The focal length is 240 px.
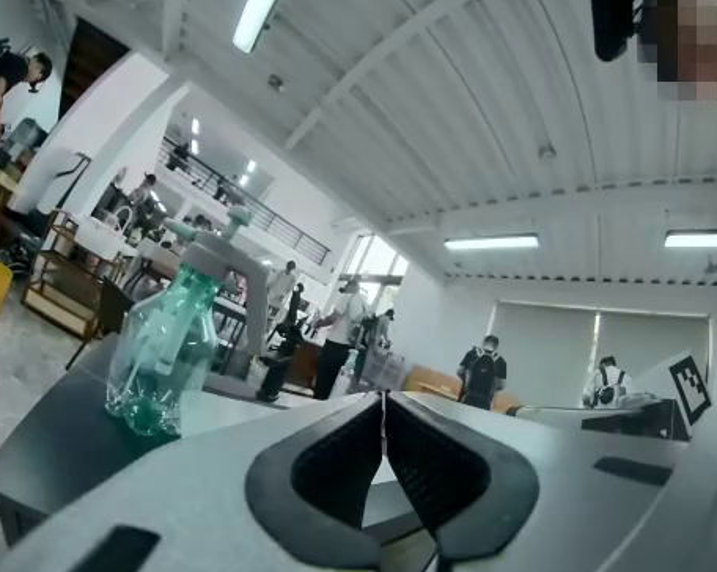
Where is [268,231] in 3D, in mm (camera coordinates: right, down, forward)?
(-2319, -1368, 5816)

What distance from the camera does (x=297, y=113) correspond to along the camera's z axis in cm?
229.1

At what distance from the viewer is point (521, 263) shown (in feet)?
10.53

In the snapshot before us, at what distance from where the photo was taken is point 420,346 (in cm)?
470.8

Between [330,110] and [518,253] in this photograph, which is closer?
[330,110]

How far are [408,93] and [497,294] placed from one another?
356.6cm

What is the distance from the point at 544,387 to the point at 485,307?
5.591 feet

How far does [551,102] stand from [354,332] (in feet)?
8.10

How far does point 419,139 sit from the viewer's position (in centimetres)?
204.2

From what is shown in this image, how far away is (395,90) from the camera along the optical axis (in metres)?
1.63

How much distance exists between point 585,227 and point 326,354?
3.07 m

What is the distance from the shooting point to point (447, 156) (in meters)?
2.09

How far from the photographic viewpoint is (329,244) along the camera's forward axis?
593.4cm

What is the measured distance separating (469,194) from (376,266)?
3278 millimetres

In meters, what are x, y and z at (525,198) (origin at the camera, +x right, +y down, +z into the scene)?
(1.759, -0.914, 2.071)

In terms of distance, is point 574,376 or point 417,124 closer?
point 417,124

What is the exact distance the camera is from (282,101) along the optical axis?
2180mm

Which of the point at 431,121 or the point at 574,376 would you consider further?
the point at 574,376

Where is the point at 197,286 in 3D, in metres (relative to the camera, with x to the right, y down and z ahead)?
(-0.218, 0.003, 0.291)

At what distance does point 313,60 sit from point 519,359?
4.81 m

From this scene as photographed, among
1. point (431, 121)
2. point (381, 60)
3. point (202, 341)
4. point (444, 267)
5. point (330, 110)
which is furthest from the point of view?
point (444, 267)

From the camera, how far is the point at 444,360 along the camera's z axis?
425.0cm

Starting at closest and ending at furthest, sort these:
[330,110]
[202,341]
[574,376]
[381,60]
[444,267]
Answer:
[202,341]
[381,60]
[330,110]
[574,376]
[444,267]
